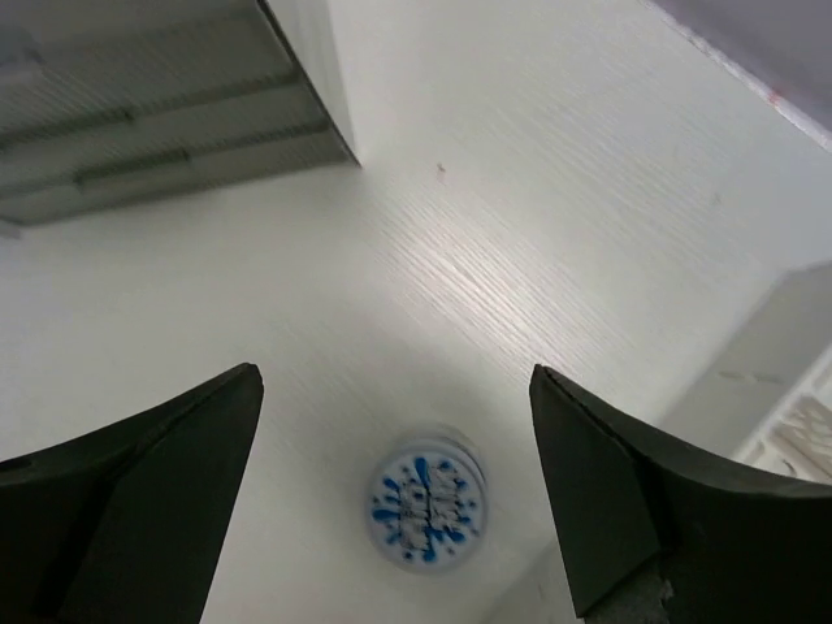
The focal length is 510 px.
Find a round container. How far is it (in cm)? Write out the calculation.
Position in the image: (425, 497)
Edges: (367, 501), (486, 501)
Apparent span = 486 − 367 = 119 px
Actual span ≈ 6.0 cm
Depth = focal length × actual span / apparent span = 510 × 6.0 / 119 = 25.7 cm
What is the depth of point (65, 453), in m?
0.083
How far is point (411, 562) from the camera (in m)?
0.252
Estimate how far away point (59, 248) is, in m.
0.355
